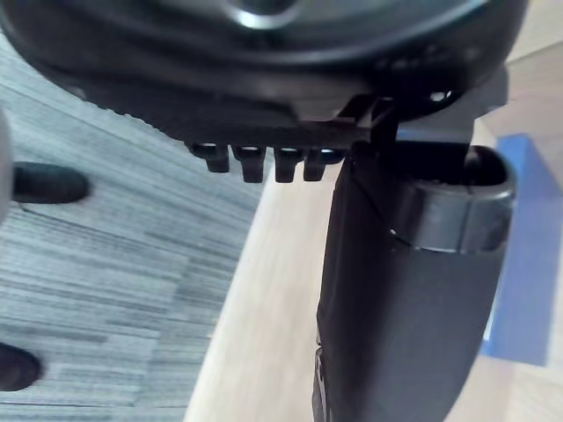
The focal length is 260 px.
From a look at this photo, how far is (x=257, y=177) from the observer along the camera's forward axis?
148 mm

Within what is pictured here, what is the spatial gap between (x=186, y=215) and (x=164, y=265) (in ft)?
0.385

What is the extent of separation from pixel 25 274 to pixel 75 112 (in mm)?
302

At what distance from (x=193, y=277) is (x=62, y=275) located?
0.743 ft

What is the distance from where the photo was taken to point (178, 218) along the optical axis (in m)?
0.577

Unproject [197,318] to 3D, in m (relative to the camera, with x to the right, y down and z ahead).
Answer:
(-0.214, 0.215, 0.599)

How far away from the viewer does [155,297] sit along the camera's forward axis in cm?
55.4

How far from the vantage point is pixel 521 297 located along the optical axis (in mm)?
331

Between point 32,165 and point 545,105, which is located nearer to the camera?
point 545,105

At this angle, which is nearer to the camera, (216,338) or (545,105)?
(545,105)

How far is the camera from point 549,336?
1.327 feet

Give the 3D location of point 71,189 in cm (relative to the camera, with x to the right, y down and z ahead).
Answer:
(-39.3, -6.3, 47.1)

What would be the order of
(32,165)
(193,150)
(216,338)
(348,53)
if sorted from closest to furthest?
(348,53) < (193,150) < (32,165) < (216,338)

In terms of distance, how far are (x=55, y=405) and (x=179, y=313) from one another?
0.823 ft

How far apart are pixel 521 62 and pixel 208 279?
0.629 metres

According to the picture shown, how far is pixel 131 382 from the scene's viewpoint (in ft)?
1.742

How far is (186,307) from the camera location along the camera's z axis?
1.921 ft

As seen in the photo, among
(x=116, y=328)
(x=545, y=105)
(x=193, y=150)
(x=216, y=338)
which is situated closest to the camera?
(x=193, y=150)

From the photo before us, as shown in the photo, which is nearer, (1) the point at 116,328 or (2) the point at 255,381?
(1) the point at 116,328

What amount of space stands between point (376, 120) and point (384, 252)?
0.033 metres

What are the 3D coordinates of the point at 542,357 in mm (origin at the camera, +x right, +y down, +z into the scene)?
(389, 206, 397)

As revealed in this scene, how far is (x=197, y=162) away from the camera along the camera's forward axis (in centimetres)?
59.9

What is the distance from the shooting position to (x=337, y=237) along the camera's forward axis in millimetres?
62
